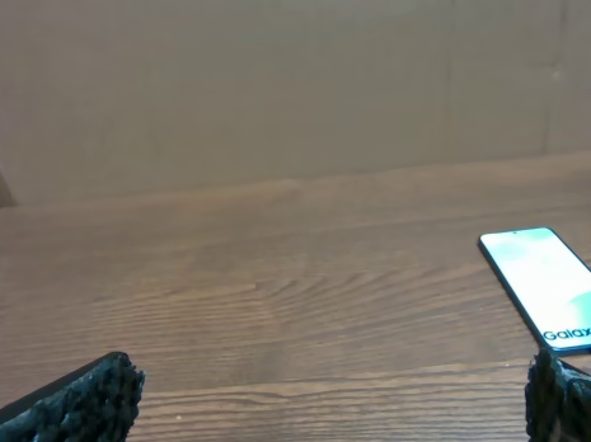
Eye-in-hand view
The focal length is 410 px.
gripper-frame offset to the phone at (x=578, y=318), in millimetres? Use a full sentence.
It's 185 millimetres to the right, 127 millimetres down and 182 millimetres forward.

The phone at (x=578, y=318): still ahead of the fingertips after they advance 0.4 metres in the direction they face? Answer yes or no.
No

